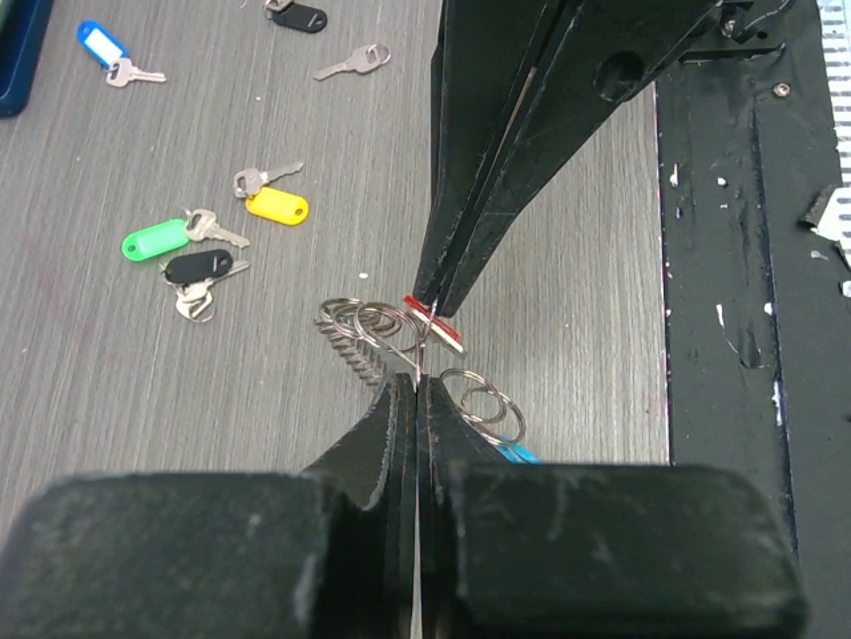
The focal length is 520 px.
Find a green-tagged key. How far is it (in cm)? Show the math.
Position in the image: (149, 242)
Edge pixels: (122, 251), (184, 231)
Apparent span = √((184 - 122)² + (251 - 231)²) = 65 px
Actual span ≈ 4.5 cm
Depth = focal length · actual span / apparent span = 520 · 4.5 / 65 = 36.0 cm
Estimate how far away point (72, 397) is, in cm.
35.3
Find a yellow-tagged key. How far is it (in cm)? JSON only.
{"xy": [282, 207], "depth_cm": 36.2}
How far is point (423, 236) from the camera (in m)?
0.35
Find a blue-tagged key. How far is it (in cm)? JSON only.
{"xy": [93, 36], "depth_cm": 41.9}
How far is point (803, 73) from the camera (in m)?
0.34
